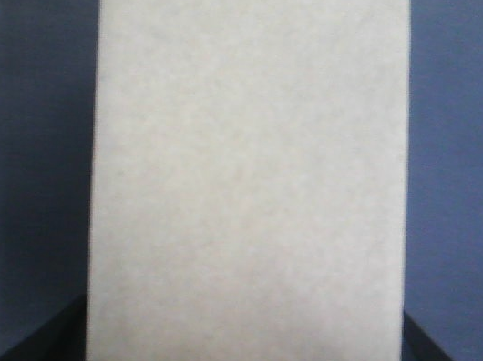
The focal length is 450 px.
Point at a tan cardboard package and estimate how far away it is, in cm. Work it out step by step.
Pixel: (248, 234)
Endpoints: (92, 208), (404, 216)
Size in pixels = sqrt((404 - 92)**2 + (216 - 208)**2) = 312 px
Physical size ~ 5.5 cm
Depth = focal length * physical size / size in pixels = 450 * 5.5 / 312 = 7.9 cm
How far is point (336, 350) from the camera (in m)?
0.076
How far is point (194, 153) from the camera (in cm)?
7.8
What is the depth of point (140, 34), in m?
0.081
